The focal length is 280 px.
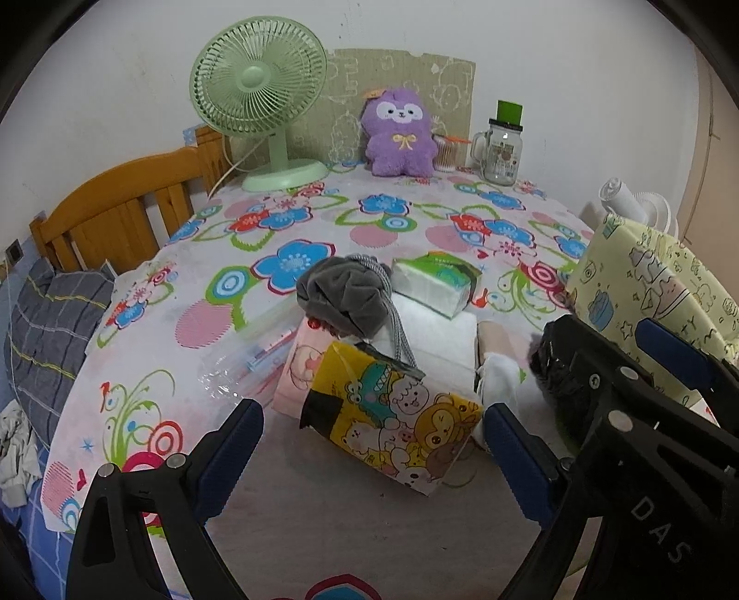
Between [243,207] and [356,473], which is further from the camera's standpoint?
[243,207]

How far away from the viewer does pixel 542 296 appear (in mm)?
237

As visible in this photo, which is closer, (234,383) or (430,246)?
(234,383)

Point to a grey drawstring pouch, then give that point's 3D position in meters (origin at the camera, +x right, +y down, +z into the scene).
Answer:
(344, 296), at (-0.015, -0.015, 0.155)

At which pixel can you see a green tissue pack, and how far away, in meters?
(437, 282), 0.180 meters

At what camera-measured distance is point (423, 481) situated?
0.110m

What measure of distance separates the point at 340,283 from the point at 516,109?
0.540 m

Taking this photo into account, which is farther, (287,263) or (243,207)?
(243,207)

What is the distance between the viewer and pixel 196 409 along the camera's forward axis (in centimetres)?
15.2

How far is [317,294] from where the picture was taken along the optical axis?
6.29 inches

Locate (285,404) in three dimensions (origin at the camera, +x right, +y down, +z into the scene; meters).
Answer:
(-0.048, 0.044, 0.145)

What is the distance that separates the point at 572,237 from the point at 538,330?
0.857 ft

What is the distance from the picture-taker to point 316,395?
12.4 cm

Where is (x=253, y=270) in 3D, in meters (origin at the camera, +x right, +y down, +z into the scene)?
(-0.117, -0.052, 0.259)

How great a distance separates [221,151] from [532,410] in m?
0.698

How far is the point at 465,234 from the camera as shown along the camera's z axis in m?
0.316

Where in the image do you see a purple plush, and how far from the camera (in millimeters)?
(400, 134), 438 millimeters

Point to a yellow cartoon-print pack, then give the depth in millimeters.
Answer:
[397,416], 111 millimeters

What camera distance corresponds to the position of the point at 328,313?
161 millimetres

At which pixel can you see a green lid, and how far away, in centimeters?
[509,112], 39.1 centimeters

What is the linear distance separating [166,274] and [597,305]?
1.421ft

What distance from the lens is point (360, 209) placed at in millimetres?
361

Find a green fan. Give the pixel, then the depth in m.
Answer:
(259, 97), 0.292 m
